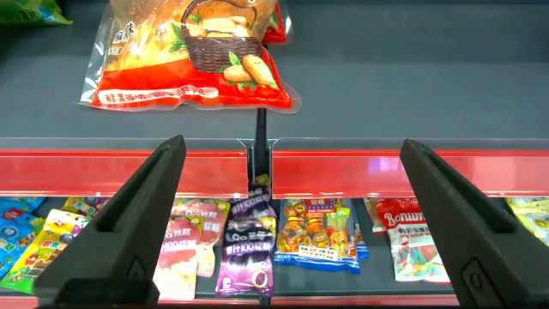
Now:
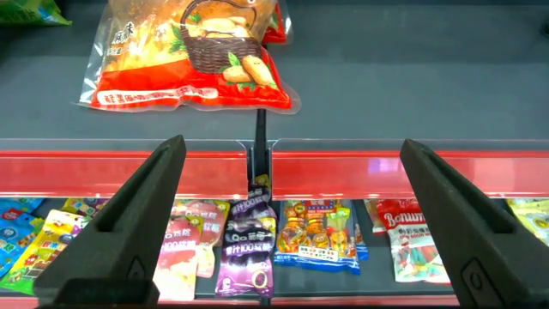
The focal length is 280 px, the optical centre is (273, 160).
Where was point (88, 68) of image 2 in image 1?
[89, 67]
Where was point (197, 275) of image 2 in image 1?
[198, 275]
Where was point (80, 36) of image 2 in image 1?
[80, 35]
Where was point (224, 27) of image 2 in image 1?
[224, 26]
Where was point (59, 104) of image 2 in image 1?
[60, 103]
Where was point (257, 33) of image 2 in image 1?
[257, 32]
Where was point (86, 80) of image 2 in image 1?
[87, 79]
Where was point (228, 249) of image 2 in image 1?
[228, 248]
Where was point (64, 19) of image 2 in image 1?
[65, 19]
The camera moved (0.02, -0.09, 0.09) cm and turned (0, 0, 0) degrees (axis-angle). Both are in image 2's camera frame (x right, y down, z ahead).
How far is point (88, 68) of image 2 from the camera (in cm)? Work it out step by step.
Match in image 1: (89, 67)
Lens distortion: small
With the camera's turn undone = (89, 67) rotated by (0, 0, 0) degrees = (89, 67)
Parallax in x = 89 − 88 = 1 px, too small to triangulate
Depth ≈ 29.3 cm
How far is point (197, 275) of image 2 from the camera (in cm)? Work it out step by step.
Match in image 1: (198, 275)
Lens distortion: small
With the camera's turn undone = (198, 275) rotated by (0, 0, 0) degrees = (198, 275)
Parallax in x = 198 − 197 = 1 px, too small to triangulate
Depth ≈ 54.2 cm
